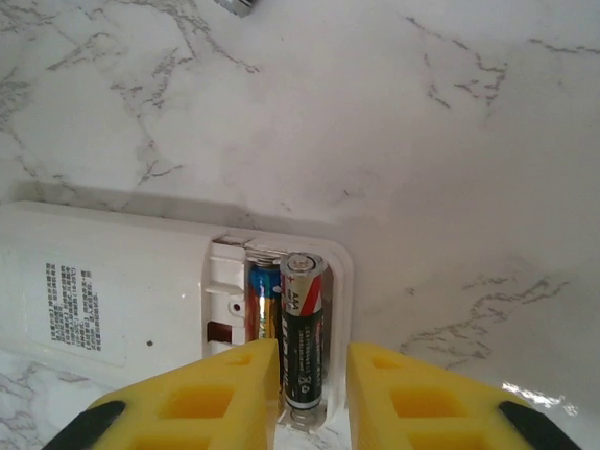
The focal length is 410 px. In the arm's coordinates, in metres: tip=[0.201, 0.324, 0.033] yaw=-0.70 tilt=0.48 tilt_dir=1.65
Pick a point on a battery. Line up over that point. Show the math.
Battery: pixel (303, 269)
Where the gripper would land: (325, 345)
Gap right in the picture ≈ -0.005 m
Gap up in the picture ≈ 0.020 m
Picture right, in the arm's axes = (cos(yaw), sin(yaw)) = (cos(-0.70), sin(-0.70)) = (0.765, -0.644)
Picture up, in the arm's axes = (-sin(yaw), cos(yaw)) = (0.644, 0.765)
Move = gap right × picture right + gap up × picture up = -0.005 × (0.765, -0.644) + 0.020 × (0.644, 0.765) = (0.009, 0.019) m
Target = tip + move = (0.201, 0.324) + (0.009, 0.019) = (0.210, 0.343) m
Distance to move = √(0.009² + 0.019²) = 0.021 m
Already lined up (within 0.02 m)? 0.021 ≥ 0.02, so no
